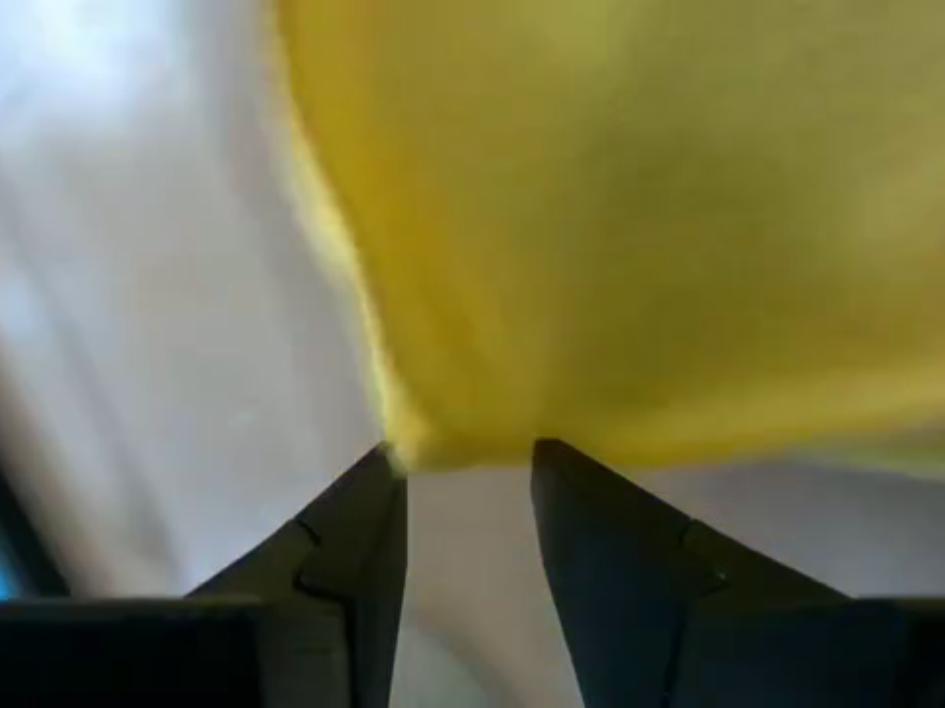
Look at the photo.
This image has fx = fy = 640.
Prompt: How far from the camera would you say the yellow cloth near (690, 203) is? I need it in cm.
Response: Around 9.3 centimeters

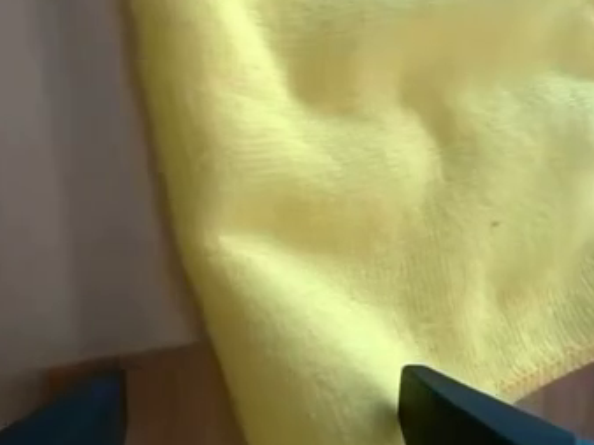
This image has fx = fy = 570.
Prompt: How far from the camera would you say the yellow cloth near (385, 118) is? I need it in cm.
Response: Around 12.8 centimeters

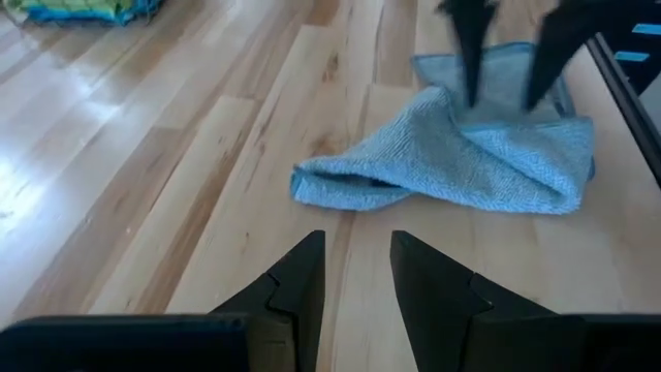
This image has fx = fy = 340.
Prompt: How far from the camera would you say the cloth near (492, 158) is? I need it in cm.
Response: Around 24.1 centimeters

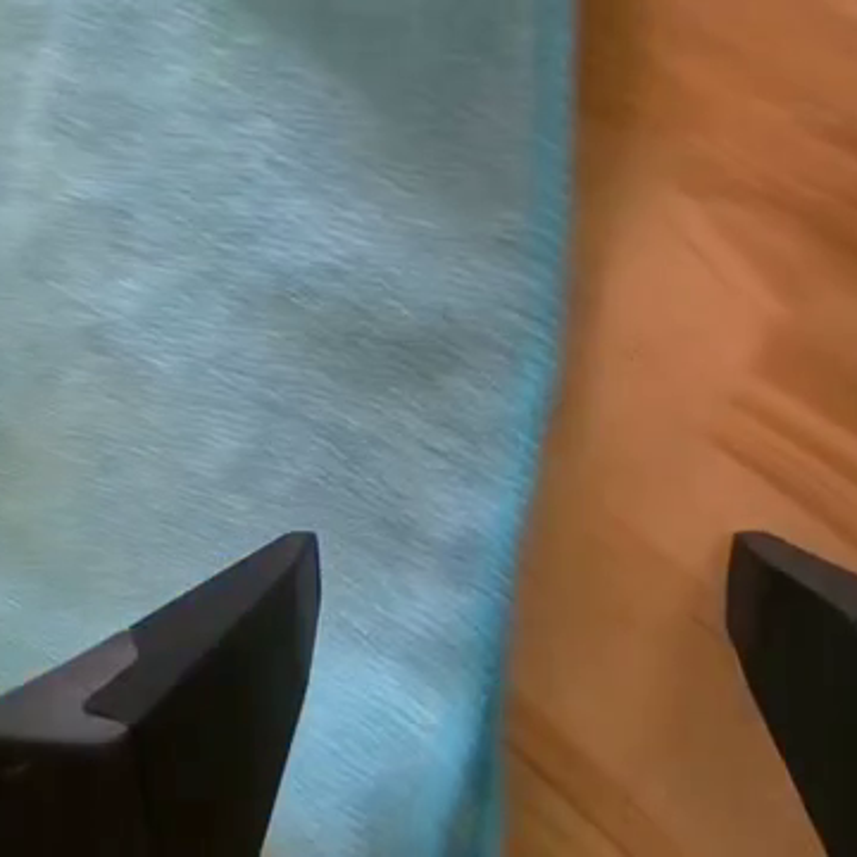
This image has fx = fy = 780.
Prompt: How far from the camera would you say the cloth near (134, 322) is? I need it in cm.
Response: Around 15.9 centimeters

